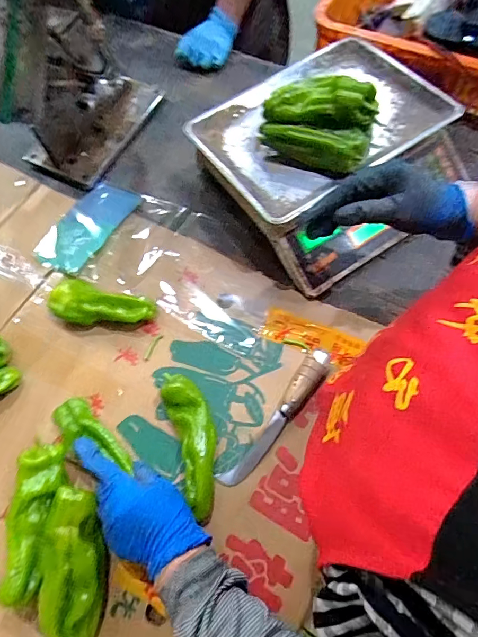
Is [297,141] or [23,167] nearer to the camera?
[297,141]

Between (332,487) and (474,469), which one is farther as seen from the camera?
(332,487)

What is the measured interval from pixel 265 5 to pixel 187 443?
81.8 centimetres

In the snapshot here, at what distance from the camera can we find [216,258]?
0.608 metres

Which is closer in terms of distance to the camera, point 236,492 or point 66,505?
point 66,505

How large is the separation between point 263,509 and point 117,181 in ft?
1.848

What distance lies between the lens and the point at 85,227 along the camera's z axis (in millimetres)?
616

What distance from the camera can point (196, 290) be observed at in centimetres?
56.3

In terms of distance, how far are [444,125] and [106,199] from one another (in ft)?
1.709

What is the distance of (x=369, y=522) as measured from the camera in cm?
22.1

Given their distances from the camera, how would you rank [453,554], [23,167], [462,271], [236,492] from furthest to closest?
[23,167]
[236,492]
[462,271]
[453,554]

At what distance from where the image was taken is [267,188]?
21.50 inches

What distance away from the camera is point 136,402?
1.703ft

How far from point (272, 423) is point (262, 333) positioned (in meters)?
0.121

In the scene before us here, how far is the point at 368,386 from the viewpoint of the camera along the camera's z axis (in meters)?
0.277

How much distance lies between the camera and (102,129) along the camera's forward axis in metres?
0.693

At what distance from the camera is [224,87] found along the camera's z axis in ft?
2.608

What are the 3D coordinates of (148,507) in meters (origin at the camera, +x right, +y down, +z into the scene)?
(-0.090, 0.189, 0.400)

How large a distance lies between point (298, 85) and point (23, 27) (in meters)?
0.357

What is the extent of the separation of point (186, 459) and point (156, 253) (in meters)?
0.304

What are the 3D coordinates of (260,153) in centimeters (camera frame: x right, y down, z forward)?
(3.1, -23.9, 57.7)

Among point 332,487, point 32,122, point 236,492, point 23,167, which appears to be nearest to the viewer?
point 332,487

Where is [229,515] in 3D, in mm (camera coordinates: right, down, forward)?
(-12, 226, 460)
